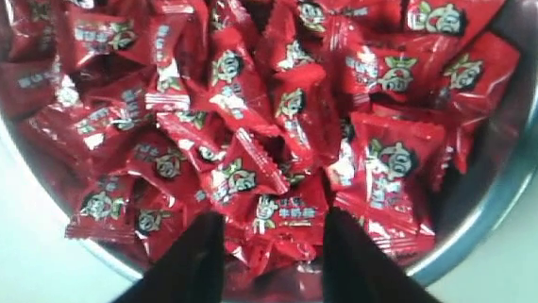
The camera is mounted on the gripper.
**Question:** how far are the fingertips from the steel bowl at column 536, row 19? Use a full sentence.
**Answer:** Measured at the fingertips, my distance to the steel bowl is 0.097 m.

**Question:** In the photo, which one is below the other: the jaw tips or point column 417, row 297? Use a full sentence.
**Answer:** In the photo, point column 417, row 297 is below the jaw tips.

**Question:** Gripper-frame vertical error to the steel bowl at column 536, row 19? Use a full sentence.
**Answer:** For the arm to point straight at the steel bowl at column 536, row 19, its up/down shift in the gripper frame is 0.052 m up.

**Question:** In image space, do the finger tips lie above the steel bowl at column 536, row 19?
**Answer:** No.

